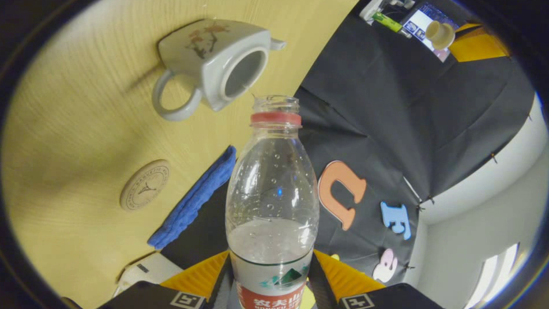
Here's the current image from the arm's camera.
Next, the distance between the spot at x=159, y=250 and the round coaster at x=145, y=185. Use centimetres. 37.9 cm.
